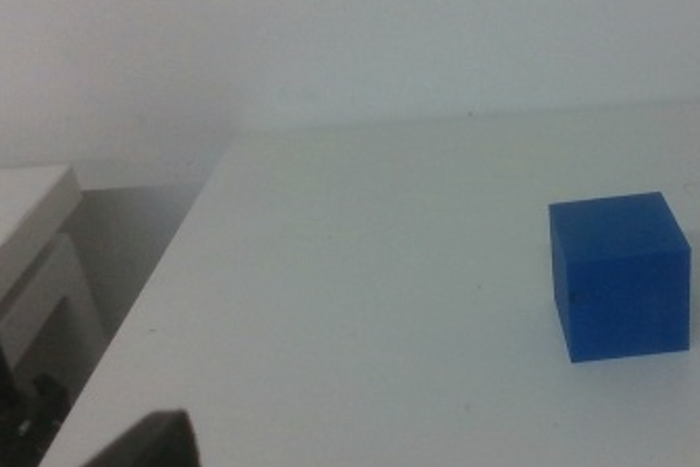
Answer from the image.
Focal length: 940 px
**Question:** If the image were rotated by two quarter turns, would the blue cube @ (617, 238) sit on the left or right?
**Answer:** left

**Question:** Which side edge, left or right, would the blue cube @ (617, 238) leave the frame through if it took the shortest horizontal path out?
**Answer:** right

